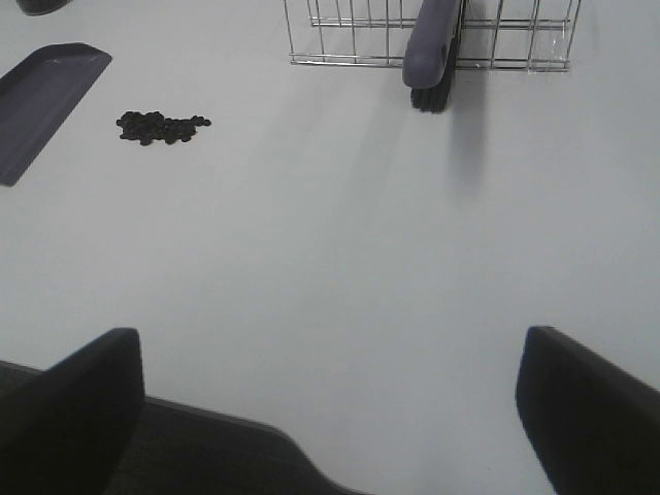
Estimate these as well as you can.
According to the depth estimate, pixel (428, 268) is 399 mm from the camera.
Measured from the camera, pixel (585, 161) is 452 mm away.
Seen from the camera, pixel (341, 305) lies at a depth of 386 mm.
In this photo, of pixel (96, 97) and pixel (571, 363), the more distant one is pixel (96, 97).
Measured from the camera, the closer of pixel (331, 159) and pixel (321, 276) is pixel (321, 276).
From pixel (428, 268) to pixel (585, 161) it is 179 mm.
